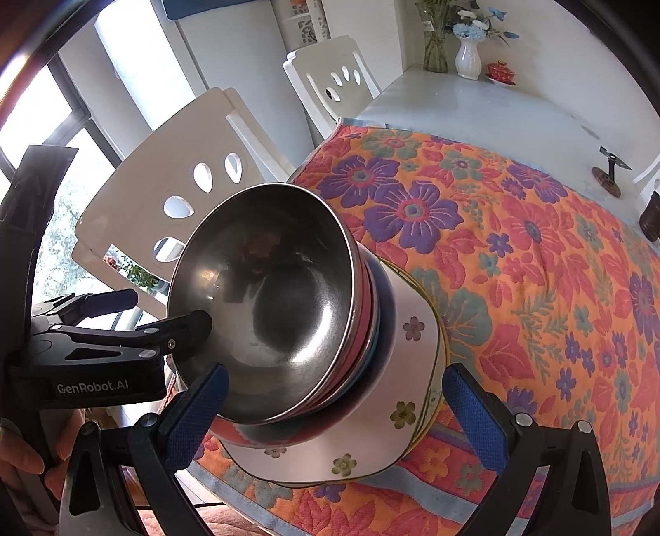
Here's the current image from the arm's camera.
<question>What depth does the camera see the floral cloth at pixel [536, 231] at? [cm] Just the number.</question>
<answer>23.8</answer>
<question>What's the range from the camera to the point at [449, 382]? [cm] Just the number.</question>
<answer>10.2</answer>
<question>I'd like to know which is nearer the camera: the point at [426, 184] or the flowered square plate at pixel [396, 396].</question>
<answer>flowered square plate at pixel [396, 396]</answer>
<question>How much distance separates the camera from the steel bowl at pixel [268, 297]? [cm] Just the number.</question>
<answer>16.5</answer>
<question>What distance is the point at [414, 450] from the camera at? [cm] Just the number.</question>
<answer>16.7</answer>
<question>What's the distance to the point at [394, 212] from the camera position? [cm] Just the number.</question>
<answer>28.1</answer>
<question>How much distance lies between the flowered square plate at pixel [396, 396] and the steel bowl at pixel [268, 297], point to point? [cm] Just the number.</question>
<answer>10.8</answer>
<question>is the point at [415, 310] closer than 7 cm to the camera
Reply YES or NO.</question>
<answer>NO</answer>
